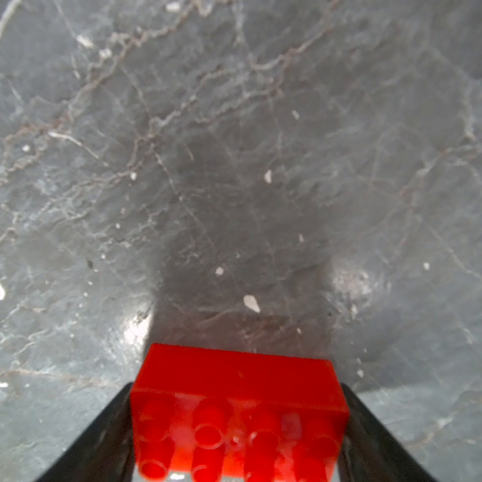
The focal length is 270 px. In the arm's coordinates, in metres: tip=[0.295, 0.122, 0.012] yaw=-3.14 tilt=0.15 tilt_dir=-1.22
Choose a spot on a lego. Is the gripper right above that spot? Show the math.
Lego: pixel (244, 415)
Spot straight below the gripper: (241, 395)
Gap right in the image ≈ 0.002 m
Gap up in the image ≈ 0.008 m (as if seen from straight overhead; perspective puts the point's pixel below the landing spot)
Image right, in the arm's axes = (cos(yaw), sin(yaw)) = (cos(-3.14), sin(-3.14)) = (-1.000, -0.002)
Image up, in the arm's axes = (-sin(yaw), cos(yaw)) = (0.002, -1.000)
Move = gap right * image right + gap up * image up = 0.002 * (-1.000, -0.002) + 0.008 * (0.002, -1.000) = (-0.002, -0.008) m
Goal = tip + move = (0.295, 0.122) + (-0.002, -0.008) = (0.293, 0.114) m
Length of the move = sqrt((-0.002)^2 + (-0.008)^2) = 0.008 m
Lined up (within 0.02 m)? 0.008 < 0.02, so yes
